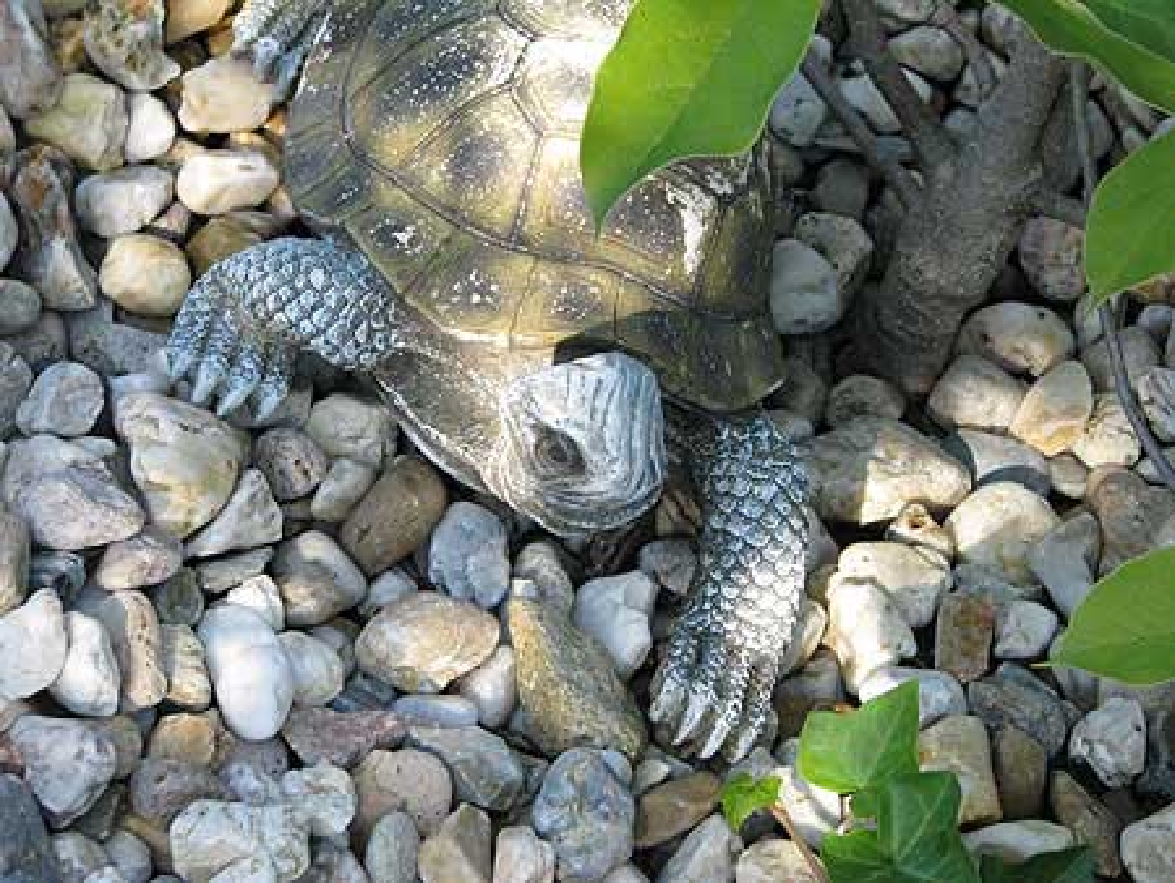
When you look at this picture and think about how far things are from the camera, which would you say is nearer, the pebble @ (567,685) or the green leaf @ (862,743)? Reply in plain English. For the pebble @ (567,685) versus the green leaf @ (862,743), closer to the camera is the green leaf.
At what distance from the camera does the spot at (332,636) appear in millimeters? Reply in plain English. From where the picture was taken, the spot at (332,636) is about 757 millimeters away.
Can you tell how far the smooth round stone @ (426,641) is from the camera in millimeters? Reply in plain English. The picture puts the smooth round stone @ (426,641) at a depth of 745 millimeters.
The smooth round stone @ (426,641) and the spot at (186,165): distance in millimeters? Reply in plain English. As the crow flies, the smooth round stone @ (426,641) to the spot at (186,165) is 187 millimeters.
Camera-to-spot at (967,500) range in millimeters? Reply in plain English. The camera is separated from the spot at (967,500) by 830 millimeters.
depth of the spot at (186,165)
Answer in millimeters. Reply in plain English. The spot at (186,165) appears at a camera distance of 836 millimeters.
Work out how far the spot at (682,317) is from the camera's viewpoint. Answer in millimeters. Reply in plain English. The camera sees the spot at (682,317) at a depth of 781 millimeters.
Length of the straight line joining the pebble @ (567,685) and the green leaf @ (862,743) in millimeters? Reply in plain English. A straight line from the pebble @ (567,685) to the green leaf @ (862,743) would be 127 millimeters long.
